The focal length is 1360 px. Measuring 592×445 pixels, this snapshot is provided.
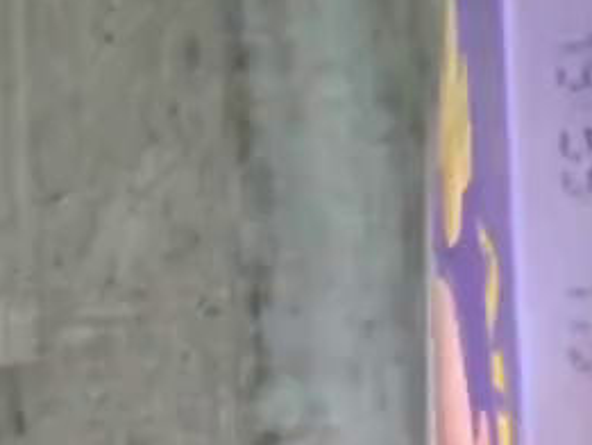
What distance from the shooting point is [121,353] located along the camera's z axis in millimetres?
394

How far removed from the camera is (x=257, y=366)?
0.393 m

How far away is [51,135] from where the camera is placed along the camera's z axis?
399mm

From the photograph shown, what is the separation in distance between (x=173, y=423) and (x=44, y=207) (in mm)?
72

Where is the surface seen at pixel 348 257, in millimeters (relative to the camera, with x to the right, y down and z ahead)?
(15, 10, 394)

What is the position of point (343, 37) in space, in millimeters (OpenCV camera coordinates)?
(14, -54, 398)

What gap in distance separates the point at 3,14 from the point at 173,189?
7.1 centimetres

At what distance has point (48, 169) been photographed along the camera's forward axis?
1.306ft

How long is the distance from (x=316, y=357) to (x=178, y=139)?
0.244 feet

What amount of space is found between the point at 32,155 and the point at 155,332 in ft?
0.203

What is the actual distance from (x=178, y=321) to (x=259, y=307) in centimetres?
2.3

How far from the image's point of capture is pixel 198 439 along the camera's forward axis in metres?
0.392

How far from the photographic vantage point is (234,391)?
393 mm

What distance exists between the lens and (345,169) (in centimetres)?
39.6

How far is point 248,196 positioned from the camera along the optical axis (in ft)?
1.299

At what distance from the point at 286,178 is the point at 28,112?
77 mm

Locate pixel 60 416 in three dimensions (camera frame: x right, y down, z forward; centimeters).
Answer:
(-6.6, 5.4, 39.4)

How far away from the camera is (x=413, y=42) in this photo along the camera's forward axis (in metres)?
0.397
